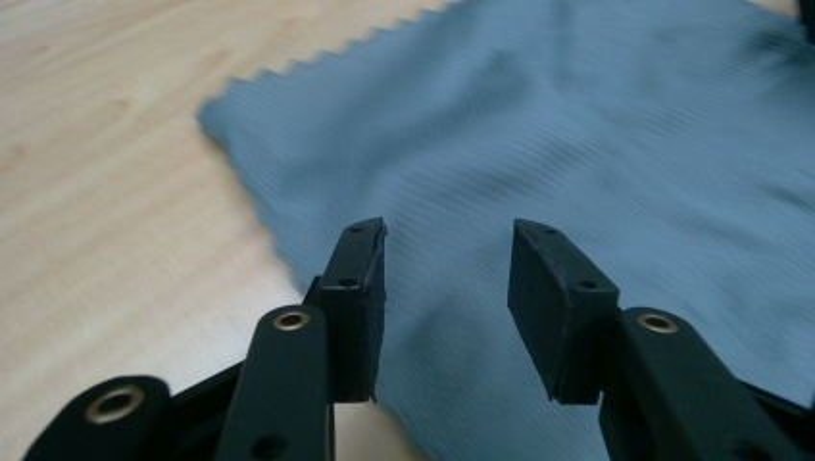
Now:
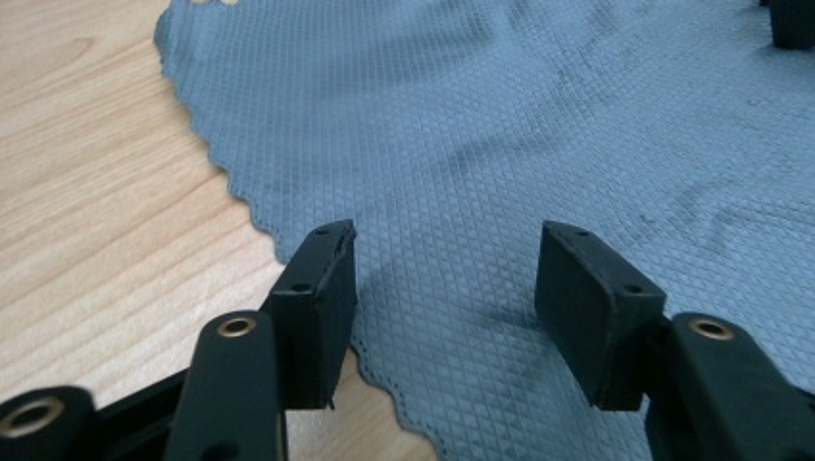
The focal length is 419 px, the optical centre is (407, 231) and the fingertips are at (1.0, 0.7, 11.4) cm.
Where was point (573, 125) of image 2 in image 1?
[600, 159]
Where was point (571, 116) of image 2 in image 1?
[599, 150]
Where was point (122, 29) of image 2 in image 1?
[152, 91]
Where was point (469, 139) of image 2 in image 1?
[499, 174]
